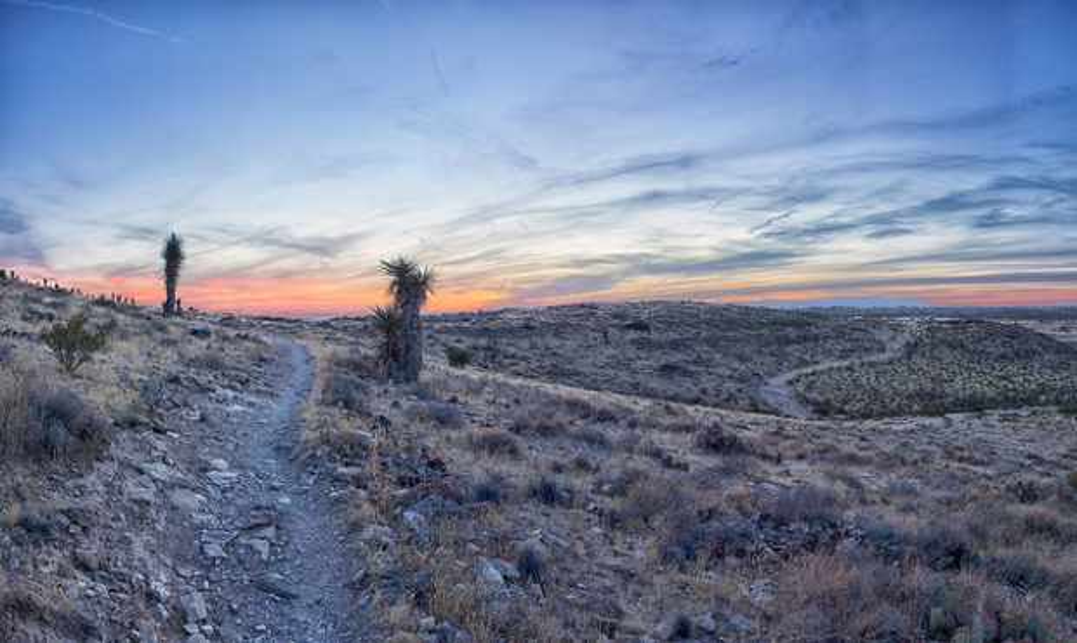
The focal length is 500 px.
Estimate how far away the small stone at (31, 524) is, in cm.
475.4
